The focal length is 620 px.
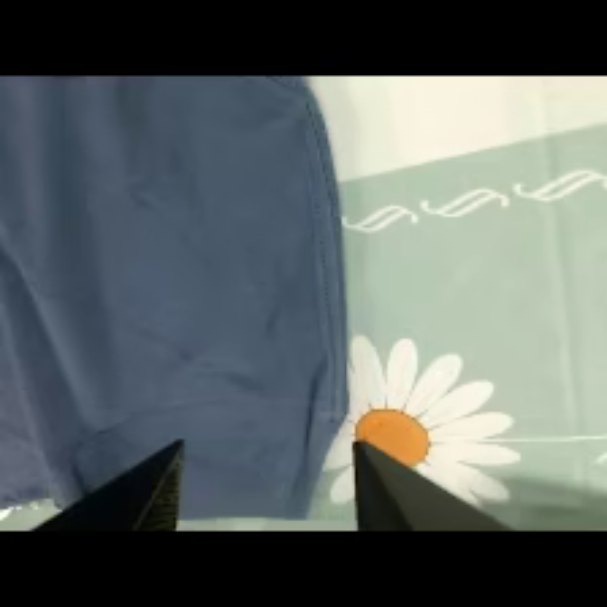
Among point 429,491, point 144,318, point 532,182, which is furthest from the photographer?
point 144,318

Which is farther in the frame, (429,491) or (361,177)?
(361,177)

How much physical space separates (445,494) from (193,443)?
9.90 inches

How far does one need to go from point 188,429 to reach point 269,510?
7.4 cm

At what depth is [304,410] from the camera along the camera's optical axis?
1.102 ft

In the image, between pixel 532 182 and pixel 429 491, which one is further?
pixel 532 182

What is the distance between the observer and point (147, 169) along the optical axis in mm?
296

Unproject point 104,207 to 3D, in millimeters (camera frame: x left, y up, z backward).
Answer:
(81, 67, -316)

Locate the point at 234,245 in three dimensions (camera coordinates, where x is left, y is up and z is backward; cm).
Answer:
(1.4, 4.5, -30.0)

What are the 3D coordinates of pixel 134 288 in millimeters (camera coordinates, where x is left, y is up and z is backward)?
(70, 27, -338)

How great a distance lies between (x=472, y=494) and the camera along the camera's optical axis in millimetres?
325

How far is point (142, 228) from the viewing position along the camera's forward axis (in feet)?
1.03

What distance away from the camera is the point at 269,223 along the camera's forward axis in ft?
0.94

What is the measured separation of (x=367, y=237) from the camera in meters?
0.27

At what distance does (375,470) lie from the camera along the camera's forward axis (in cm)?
16.8

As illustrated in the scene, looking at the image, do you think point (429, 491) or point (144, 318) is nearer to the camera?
point (429, 491)

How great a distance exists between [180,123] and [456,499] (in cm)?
20.5

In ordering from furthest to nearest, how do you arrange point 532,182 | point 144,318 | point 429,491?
point 144,318
point 532,182
point 429,491

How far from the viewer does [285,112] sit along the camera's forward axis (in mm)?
259

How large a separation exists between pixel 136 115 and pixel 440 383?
0.620ft

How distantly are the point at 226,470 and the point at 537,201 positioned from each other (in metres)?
0.24

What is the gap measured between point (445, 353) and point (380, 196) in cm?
8.0

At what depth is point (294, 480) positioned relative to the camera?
0.37m
